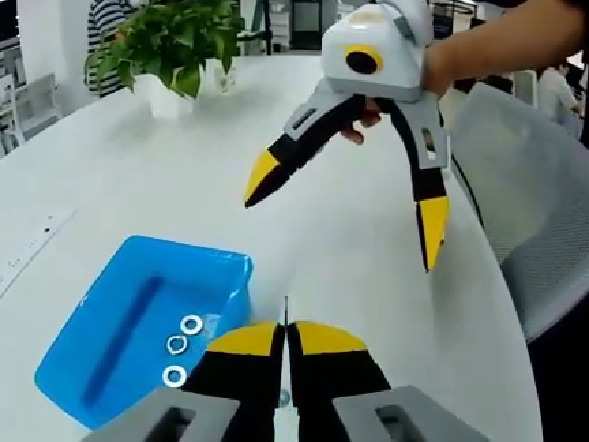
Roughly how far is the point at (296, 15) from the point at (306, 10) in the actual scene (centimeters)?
Around 23.7 cm.

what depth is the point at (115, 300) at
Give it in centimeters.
21.0 cm.

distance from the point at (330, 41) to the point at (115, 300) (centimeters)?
27.0 cm or so.

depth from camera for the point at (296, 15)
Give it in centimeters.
I'd estimate 482.1 cm.

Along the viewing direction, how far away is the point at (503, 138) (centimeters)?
Close to 35.5 cm.

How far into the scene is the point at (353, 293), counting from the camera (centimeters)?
25.8 cm or so.

